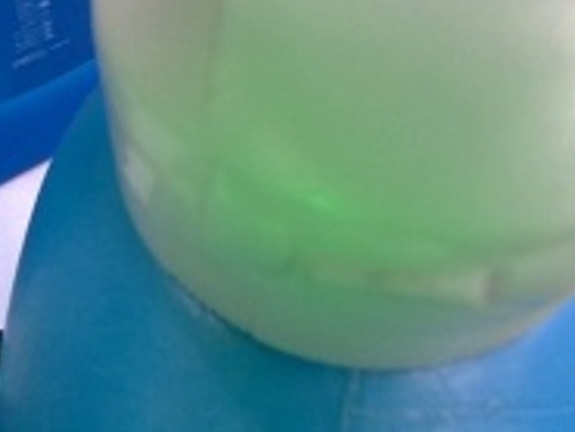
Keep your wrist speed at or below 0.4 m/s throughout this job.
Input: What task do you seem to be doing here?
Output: The view is too close and blurry to tell what the task is.
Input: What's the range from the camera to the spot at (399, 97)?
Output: 68 millimeters.
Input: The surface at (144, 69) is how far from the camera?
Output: 69 millimeters.
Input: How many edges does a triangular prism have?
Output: Nine edges
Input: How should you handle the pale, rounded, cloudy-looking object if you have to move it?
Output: Gently, keeping it upright
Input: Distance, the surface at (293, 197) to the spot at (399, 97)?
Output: 15 millimeters.
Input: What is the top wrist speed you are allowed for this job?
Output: Your wrist may move at up to 0.4 m/s.
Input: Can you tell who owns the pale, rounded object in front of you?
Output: No, the photo doesn't show who owns it.
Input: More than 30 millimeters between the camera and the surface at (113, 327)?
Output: Yes.
